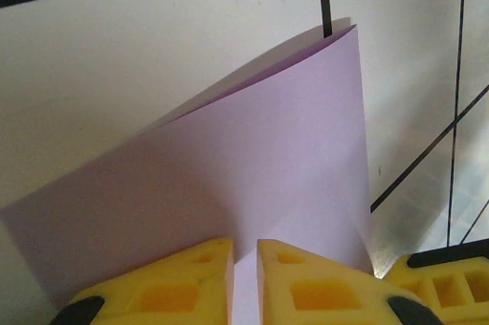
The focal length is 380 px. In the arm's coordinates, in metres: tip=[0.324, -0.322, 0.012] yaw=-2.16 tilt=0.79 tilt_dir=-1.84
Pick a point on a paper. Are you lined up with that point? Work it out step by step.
Paper: pixel (265, 162)
Going straight down, the gripper lands at: (234, 251)
Error right in the image ≈ 0.011 m
Error up in the image ≈ 0.022 m
Image right, in the arm's axes = (cos(yaw), sin(yaw)) = (cos(-2.16), sin(-2.16)) = (-0.556, -0.831)
Image up, in the arm's axes = (-sin(yaw), cos(yaw)) = (0.831, -0.556)
Move = error right × image right + error up × image up = 0.011 × (-0.556, -0.831) + 0.022 × (0.831, -0.556) = (0.012, -0.021) m
New position = tip + move = (0.324, -0.322) + (0.012, -0.021) = (0.336, -0.343) m
Distance to move = √(0.012² + (-0.021)²) = 0.024 m
Lined up (within 0.02 m)? 0.024 ≥ 0.02, so no
